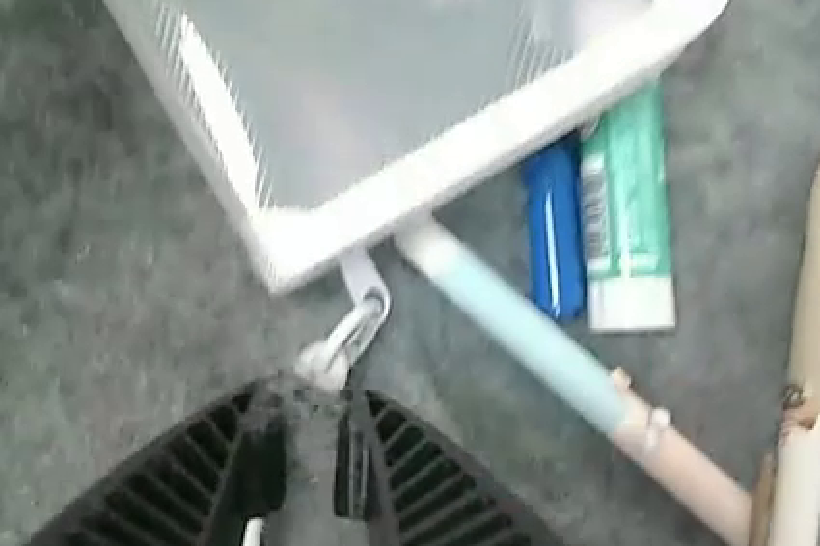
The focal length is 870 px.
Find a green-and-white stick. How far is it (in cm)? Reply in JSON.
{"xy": [626, 207], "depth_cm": 20.3}
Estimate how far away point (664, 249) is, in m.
0.203
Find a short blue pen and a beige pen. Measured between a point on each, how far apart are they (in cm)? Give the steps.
Short blue pen: at (556, 226), depth: about 20.8 cm
Beige pen: at (803, 442), depth: about 20.2 cm
Gap across the image: about 7.5 cm
Depth gap = 20.8 - 20.2 = 0.6 cm
Total distance = sqrt(gap across the image^2 + depth gap^2) = sqrt(7.5^2 + 0.6^2) = 7.5 cm
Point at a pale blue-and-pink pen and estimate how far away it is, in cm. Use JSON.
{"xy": [572, 382], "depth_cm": 20.4}
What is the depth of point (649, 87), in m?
0.209
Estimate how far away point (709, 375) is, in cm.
21.9
